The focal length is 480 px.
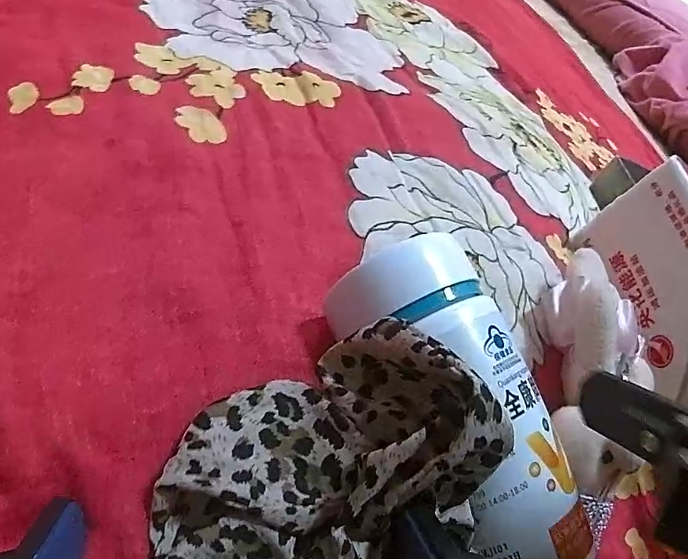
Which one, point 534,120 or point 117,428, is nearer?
point 117,428

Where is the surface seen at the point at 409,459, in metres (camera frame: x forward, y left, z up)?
(0.101, -0.016, -0.039)

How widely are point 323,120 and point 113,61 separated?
10.0 cm

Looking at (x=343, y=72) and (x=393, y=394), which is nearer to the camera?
(x=393, y=394)

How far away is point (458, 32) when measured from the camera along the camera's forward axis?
38.8cm

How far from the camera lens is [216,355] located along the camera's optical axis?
12.9 centimetres

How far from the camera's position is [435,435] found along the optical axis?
10.3 centimetres

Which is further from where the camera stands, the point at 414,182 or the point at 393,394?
the point at 414,182

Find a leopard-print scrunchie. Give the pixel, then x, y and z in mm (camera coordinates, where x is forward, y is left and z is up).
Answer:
[315,513], at (99, 5, -52)

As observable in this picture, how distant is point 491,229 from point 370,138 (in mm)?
68

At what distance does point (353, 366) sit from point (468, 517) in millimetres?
47

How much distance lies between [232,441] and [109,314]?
5.1cm

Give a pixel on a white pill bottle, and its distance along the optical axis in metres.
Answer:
(542, 505), 0.109 metres

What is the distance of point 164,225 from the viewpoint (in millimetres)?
146

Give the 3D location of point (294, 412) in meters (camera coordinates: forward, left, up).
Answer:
(0.112, 0.011, -0.032)

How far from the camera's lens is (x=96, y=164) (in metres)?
0.149

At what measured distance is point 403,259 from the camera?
0.131m

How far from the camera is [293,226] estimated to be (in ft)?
0.556

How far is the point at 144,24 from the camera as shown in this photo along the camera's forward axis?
21.9 cm
